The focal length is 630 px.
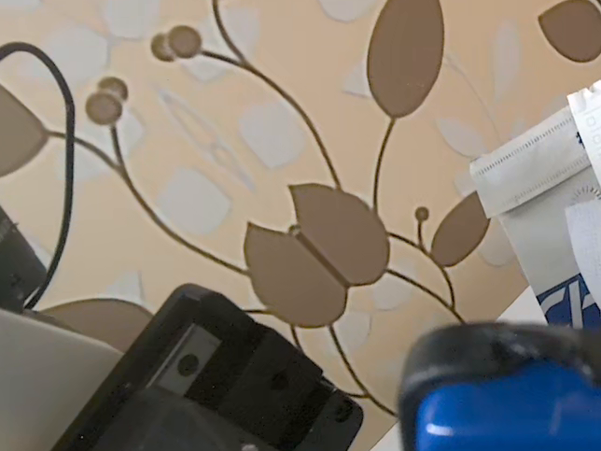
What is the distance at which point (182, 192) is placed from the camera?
0.738m

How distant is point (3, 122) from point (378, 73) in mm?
338

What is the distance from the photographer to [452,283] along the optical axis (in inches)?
31.31

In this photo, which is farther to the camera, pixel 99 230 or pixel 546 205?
pixel 99 230

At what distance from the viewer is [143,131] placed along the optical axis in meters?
0.722

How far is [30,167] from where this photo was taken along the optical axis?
0.718 meters

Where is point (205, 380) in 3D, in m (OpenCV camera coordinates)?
(-0.024, 0.042, 0.201)

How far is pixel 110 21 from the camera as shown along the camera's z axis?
0.699 meters

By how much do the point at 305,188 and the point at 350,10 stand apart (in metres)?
0.182

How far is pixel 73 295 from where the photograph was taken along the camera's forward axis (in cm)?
75.0

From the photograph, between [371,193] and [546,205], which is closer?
[546,205]

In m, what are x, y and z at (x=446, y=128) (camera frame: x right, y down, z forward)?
(0.171, -0.110, 0.750)

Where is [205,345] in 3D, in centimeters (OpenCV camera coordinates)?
(-2.4, 3.3, 20.4)

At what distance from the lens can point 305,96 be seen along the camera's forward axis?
2.390 ft

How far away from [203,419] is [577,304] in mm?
256

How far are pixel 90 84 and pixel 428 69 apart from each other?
1.061 ft

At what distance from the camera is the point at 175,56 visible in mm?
710

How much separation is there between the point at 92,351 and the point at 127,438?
0.135 ft

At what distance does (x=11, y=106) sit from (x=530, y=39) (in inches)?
20.33

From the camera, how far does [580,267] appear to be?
344 millimetres
